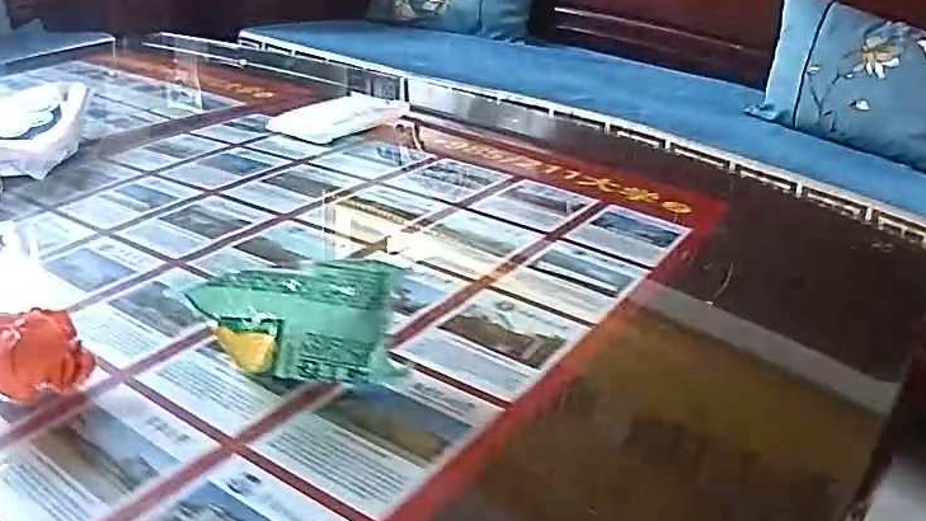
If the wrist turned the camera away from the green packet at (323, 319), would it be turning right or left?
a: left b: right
b
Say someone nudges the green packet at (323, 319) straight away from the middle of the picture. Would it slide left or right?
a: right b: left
b
